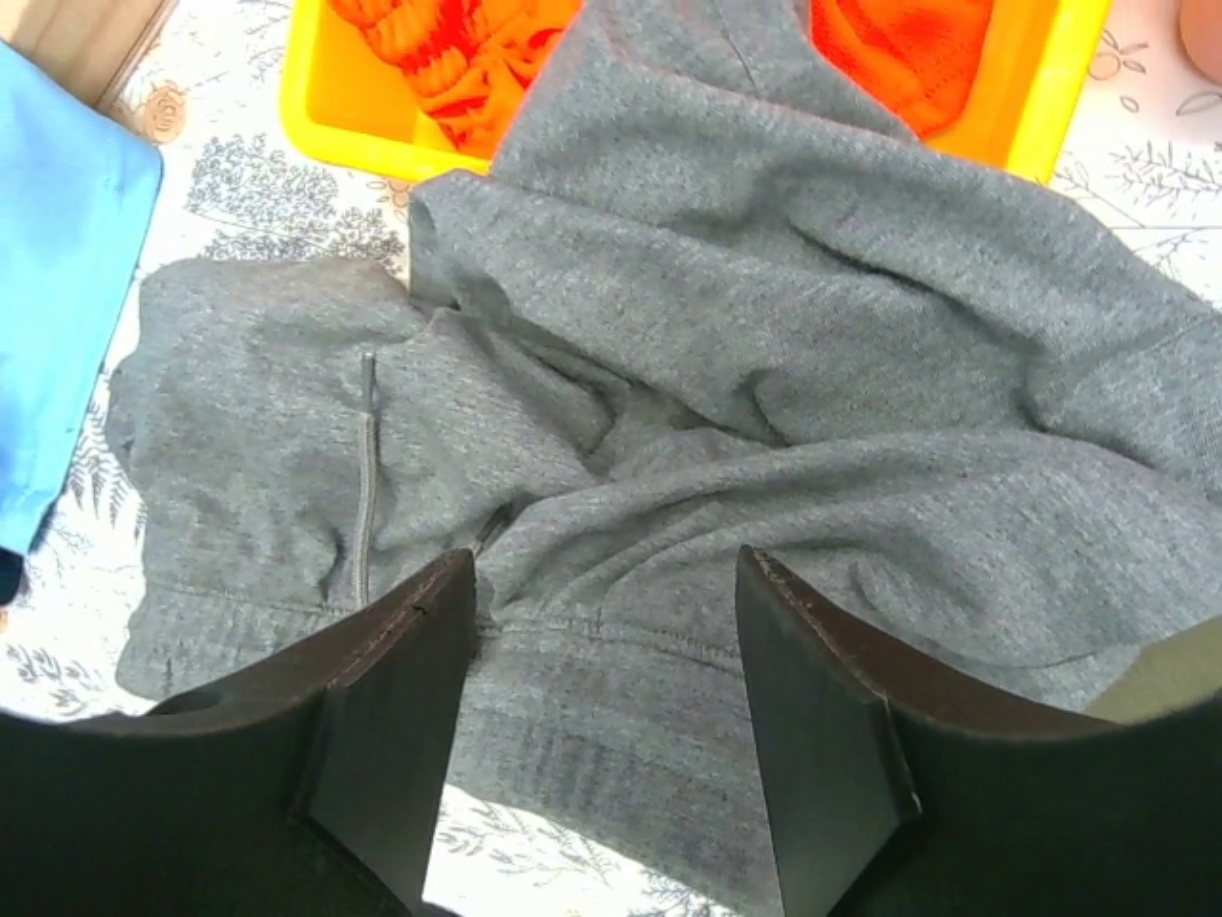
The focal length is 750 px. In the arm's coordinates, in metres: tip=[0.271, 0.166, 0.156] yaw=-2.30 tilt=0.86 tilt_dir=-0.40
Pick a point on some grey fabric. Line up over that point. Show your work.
Grey fabric: pixel (718, 316)
Where the gripper would land: (685, 523)
Offset right in the image ≈ 0.009 m
Offset up in the image ≈ 0.056 m
Image right, in the arm's axes = (cos(yaw), sin(yaw)) = (cos(-2.30), sin(-2.30)) = (-0.666, -0.746)
Image up, in the arm's axes = (-sin(yaw), cos(yaw)) = (0.746, -0.666)
Move = offset right * image right + offset up * image up = 0.009 * (-0.666, -0.746) + 0.056 * (0.746, -0.666) = (0.036, -0.044) m
New position = tip + move = (0.271, 0.166) + (0.036, -0.044) = (0.307, 0.122) m
Distance to move = sqrt(0.036^2 + (-0.044)^2) = 0.057 m
Already lined up (within 0.02 m)? 0.057 >= 0.02, so no
